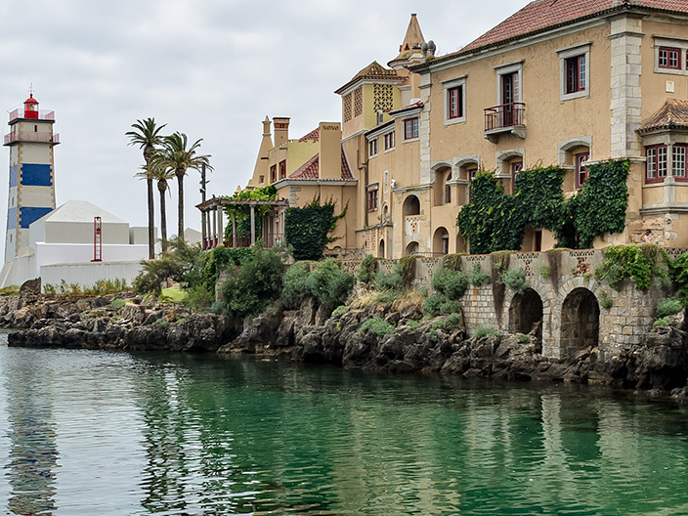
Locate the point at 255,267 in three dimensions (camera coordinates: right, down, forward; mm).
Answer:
(-5068, 529, 59867)

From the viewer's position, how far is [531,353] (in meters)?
41.9

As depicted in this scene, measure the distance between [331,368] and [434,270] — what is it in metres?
6.61

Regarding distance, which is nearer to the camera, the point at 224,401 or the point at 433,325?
the point at 224,401

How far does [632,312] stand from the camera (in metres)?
37.9

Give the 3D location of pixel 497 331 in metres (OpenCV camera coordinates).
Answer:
(6.39, 3.07, 43.69)

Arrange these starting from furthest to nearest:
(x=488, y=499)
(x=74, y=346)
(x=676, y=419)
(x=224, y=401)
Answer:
(x=74, y=346) → (x=224, y=401) → (x=676, y=419) → (x=488, y=499)

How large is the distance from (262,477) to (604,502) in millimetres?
6967

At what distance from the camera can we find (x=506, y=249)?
46365 millimetres

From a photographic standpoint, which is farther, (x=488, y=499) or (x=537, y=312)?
(x=537, y=312)

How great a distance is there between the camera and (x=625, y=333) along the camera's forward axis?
1497 inches

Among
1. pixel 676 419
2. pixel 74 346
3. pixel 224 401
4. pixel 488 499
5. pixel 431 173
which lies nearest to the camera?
pixel 488 499

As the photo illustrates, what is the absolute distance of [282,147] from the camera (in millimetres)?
72153

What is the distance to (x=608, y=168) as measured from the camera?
135 ft

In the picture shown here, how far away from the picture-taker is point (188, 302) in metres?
66.7

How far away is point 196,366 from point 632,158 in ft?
75.7

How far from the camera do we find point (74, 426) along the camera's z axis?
30465 mm

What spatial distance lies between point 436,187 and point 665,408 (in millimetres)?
22913

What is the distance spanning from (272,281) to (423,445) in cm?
3461

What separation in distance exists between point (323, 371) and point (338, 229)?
58.3 ft

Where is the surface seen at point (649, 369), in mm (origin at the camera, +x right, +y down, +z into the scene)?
(10445, 3829, 36026)

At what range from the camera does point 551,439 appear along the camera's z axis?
2663 cm

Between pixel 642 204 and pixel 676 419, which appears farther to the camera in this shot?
pixel 642 204
